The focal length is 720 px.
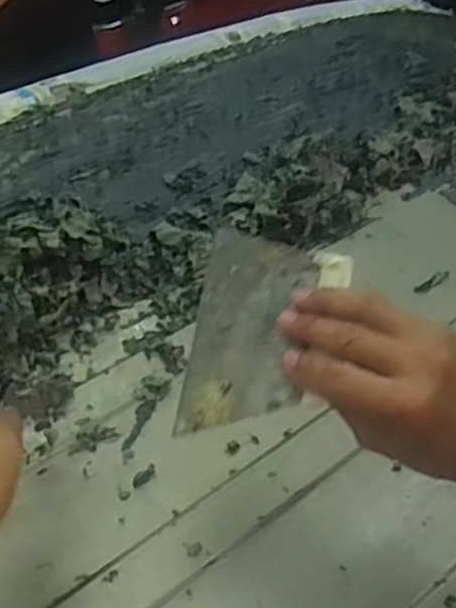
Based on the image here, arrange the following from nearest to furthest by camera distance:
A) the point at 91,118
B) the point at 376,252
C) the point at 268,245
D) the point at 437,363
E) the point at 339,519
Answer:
1. the point at 437,363
2. the point at 268,245
3. the point at 339,519
4. the point at 376,252
5. the point at 91,118

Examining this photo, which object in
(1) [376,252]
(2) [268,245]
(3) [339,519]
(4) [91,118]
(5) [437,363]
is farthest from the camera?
(4) [91,118]

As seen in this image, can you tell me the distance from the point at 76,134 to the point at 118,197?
0.149 metres

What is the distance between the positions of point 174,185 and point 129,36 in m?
2.145

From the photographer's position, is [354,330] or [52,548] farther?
[52,548]

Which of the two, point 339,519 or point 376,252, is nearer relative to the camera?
point 339,519

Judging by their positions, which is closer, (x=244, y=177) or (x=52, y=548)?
(x=52, y=548)

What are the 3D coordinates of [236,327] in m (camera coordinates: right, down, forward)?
(0.006, 0.015, 0.455)

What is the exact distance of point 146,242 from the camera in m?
0.715

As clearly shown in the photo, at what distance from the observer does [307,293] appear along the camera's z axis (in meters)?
0.427

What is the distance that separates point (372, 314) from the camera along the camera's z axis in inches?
15.89

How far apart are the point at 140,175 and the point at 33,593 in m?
0.493

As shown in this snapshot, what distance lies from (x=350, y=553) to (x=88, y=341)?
29.6 centimetres

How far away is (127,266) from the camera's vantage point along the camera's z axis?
702mm

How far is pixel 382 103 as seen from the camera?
97.1 cm

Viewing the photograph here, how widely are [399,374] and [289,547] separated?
0.194 meters

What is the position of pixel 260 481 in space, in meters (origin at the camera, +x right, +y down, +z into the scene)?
(0.025, 0.135, 0.540)

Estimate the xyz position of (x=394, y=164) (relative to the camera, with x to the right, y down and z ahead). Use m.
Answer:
(0.195, -0.164, 0.837)

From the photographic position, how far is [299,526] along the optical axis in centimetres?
51.9

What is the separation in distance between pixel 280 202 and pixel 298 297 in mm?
337

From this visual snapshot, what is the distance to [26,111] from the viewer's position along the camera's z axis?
3.169ft

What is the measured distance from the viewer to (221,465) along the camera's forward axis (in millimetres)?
556

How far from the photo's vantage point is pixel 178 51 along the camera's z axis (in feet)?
3.671
